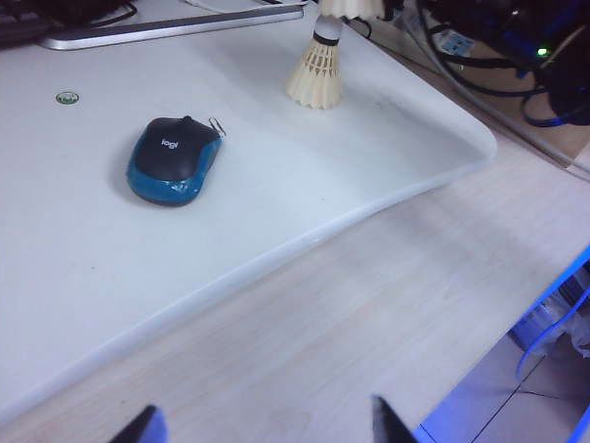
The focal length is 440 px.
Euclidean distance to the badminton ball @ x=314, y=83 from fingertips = 0.400 m.
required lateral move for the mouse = Left.
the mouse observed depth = 0.323 m.
